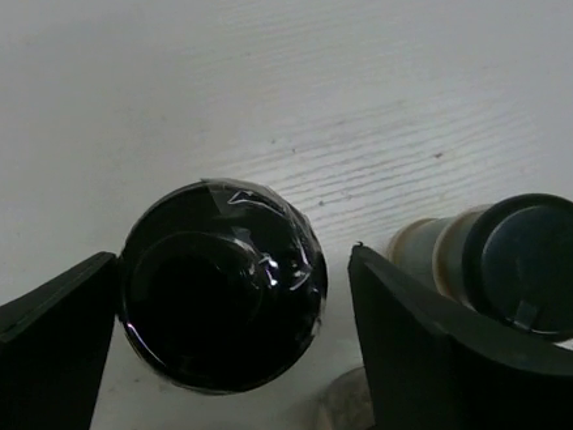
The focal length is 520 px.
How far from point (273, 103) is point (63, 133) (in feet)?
0.346

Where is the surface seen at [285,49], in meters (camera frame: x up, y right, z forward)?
(0.083, -0.001, 0.254)

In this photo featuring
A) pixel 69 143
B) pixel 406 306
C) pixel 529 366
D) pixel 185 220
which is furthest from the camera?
pixel 69 143

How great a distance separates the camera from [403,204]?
0.819ft

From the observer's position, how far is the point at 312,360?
0.795ft

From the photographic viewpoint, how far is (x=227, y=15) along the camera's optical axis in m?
0.255

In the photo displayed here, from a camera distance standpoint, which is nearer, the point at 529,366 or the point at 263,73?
the point at 529,366

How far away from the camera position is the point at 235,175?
0.248 m

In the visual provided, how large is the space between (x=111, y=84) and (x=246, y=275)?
164 millimetres

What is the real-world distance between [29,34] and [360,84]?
0.560ft

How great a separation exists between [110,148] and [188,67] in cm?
5.6

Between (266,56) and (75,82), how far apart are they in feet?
0.320

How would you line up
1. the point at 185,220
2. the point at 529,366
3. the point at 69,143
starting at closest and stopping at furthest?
the point at 529,366 → the point at 185,220 → the point at 69,143

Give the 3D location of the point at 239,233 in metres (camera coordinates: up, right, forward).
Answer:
(-0.005, -0.012, 0.133)

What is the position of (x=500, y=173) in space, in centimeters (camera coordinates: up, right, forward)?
(2.0, 10.2, 25.3)

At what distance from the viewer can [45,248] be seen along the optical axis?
0.242 metres

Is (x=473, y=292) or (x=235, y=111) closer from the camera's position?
(x=473, y=292)

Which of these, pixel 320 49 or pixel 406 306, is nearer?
pixel 406 306

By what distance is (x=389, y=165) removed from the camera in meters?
0.251

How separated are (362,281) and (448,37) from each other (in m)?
0.169

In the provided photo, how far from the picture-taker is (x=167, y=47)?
0.252m

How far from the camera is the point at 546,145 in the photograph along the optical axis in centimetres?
25.5

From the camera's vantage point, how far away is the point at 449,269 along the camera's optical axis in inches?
6.33
